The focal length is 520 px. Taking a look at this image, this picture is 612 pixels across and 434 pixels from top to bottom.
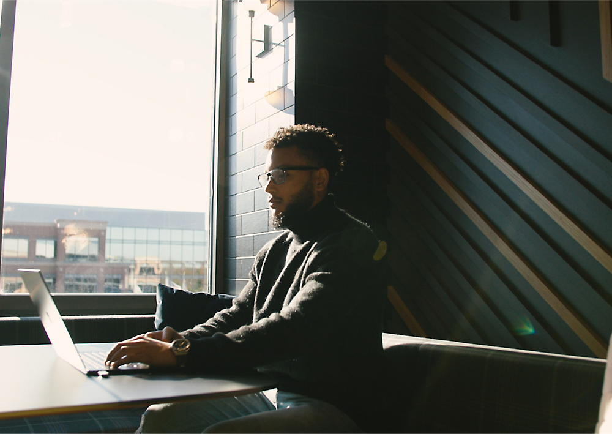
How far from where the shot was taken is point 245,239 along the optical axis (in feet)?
10.9

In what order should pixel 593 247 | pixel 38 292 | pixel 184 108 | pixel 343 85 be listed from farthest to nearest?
pixel 184 108, pixel 343 85, pixel 593 247, pixel 38 292

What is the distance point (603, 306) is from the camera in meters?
2.08

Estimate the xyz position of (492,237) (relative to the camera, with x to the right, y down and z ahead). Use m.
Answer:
(0.92, 0.10, 2.54)

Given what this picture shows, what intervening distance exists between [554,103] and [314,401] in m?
1.74

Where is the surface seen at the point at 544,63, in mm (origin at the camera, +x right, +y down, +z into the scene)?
(1087, -698, 2369)

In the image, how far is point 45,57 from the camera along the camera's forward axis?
3246mm

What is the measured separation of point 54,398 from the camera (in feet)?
3.11

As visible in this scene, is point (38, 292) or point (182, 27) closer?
point (38, 292)

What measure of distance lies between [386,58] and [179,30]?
149cm

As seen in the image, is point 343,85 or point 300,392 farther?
point 343,85

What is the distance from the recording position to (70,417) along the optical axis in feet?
6.55

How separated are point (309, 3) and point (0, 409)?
270cm

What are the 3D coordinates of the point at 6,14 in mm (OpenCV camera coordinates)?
(-1791, -1207, 3105)

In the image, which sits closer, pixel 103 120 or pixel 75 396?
pixel 75 396

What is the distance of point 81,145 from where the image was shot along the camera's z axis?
3301 mm

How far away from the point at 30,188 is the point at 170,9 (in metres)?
1.56

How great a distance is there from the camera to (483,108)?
263cm

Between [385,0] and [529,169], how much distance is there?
1585 millimetres

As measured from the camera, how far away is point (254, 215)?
10.6 feet

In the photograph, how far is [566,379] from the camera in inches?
46.4

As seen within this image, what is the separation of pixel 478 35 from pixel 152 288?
2482mm

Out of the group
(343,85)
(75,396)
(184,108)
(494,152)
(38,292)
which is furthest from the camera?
(184,108)
